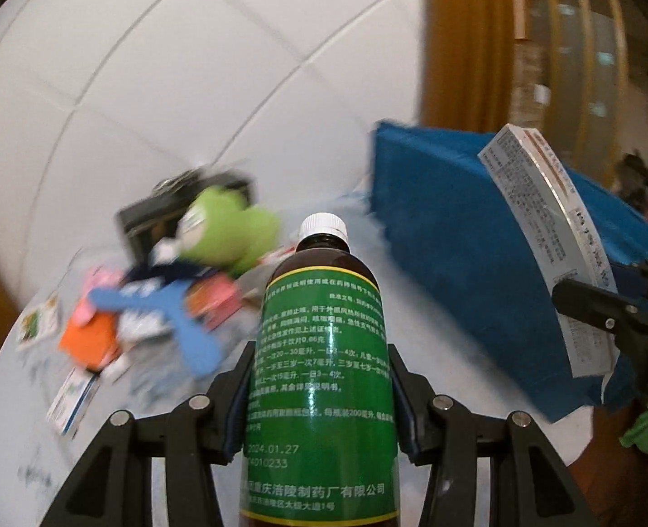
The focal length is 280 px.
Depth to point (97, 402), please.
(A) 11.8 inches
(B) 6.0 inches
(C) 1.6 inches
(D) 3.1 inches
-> A
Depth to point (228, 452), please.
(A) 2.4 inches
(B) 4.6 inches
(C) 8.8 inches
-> A
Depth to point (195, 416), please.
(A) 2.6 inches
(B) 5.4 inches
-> A
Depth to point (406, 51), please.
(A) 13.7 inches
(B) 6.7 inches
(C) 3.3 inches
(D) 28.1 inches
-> D
